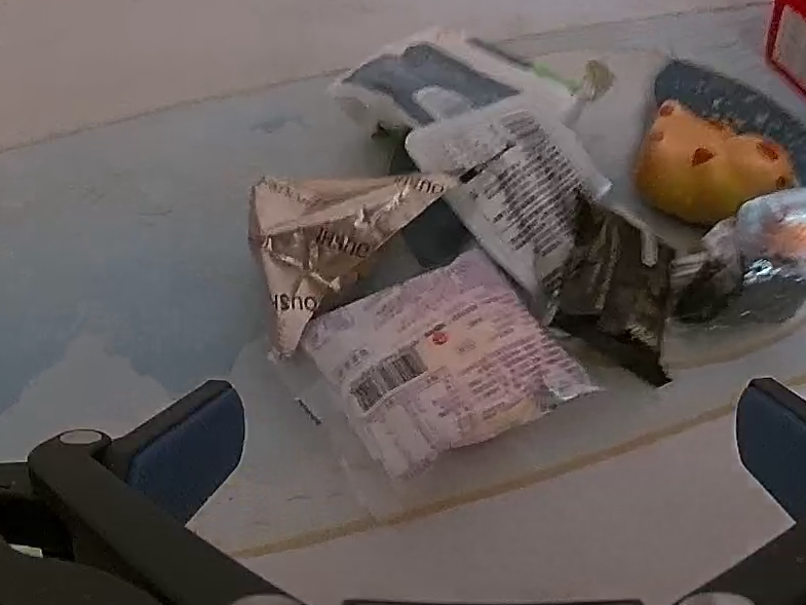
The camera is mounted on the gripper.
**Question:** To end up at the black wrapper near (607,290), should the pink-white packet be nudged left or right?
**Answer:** right

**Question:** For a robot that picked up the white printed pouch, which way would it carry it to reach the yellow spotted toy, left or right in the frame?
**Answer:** right

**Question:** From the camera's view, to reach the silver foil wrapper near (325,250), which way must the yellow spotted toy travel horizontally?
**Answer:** left

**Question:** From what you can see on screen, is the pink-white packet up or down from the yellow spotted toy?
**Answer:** down

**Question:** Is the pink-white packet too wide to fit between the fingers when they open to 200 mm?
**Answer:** no

